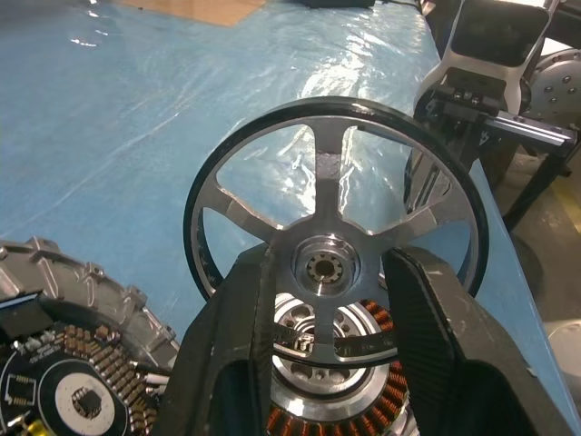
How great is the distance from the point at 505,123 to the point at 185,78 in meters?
0.332

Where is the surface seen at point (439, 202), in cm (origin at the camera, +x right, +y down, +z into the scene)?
(3.8, -0.5, 9.0)

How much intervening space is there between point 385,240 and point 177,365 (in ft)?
0.189

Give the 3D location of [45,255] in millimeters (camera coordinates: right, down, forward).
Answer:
(-69, 10, 99)

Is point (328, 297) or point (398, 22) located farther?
point (398, 22)

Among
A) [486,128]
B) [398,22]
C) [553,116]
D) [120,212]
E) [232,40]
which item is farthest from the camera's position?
[398,22]

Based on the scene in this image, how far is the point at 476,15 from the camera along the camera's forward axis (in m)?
0.177

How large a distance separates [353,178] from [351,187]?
13 mm

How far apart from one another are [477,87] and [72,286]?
0.216 m

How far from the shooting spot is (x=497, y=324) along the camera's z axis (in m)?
0.063

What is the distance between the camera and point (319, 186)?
0.296 feet

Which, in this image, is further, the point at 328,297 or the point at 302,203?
the point at 302,203

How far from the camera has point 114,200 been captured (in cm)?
23.8

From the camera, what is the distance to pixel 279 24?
605 mm

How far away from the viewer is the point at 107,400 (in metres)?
0.090

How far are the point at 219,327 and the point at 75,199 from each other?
0.218 m

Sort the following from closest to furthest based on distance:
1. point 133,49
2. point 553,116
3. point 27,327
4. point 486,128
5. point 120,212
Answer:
1. point 27,327
2. point 486,128
3. point 120,212
4. point 553,116
5. point 133,49

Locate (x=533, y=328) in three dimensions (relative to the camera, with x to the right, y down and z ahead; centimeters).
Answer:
(13.9, 6.1, 20.3)

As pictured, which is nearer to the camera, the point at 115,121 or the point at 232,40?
the point at 115,121

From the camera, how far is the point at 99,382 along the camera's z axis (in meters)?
0.090

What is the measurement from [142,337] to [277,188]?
0.173 meters

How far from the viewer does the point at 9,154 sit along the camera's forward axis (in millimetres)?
262

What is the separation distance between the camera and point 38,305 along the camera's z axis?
8.8cm
